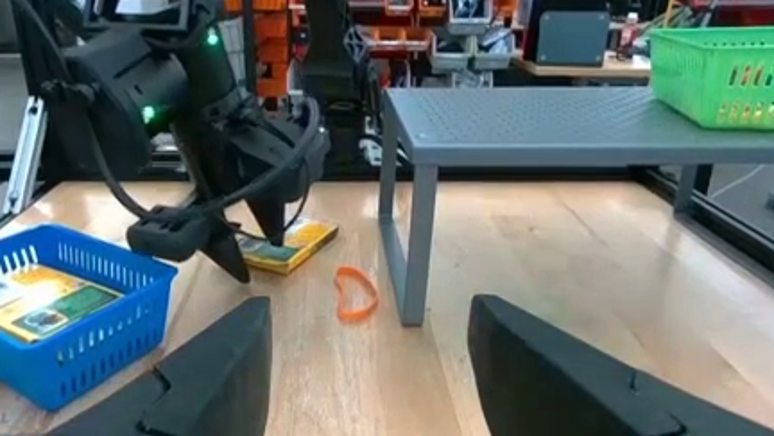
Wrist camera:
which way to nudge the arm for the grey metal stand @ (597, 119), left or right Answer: right
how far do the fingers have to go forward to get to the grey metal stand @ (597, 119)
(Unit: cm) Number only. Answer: 32.6
